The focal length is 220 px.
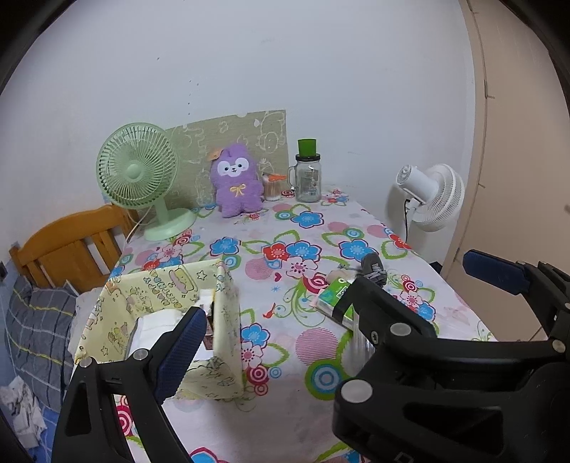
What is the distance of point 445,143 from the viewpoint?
0.791m

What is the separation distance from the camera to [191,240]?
52.1 centimetres

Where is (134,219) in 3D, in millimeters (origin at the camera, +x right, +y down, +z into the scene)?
(-529, -101, 624)

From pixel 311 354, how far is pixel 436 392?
0.807 feet

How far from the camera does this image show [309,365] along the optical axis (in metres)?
0.249

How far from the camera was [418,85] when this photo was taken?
2.003 feet

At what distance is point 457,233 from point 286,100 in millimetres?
1240

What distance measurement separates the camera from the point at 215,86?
19.93 inches

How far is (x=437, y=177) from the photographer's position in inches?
26.78

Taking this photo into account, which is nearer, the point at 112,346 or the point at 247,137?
the point at 112,346

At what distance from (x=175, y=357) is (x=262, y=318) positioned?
0.248 meters

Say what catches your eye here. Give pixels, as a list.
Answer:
- box (228, 321)

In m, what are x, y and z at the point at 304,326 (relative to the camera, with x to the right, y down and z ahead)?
(0.025, 0.110, 0.301)

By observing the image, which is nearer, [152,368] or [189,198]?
[152,368]

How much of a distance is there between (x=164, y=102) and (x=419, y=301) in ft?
2.712

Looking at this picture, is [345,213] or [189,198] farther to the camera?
[189,198]

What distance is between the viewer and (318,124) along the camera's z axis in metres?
0.657

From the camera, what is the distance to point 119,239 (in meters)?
0.661
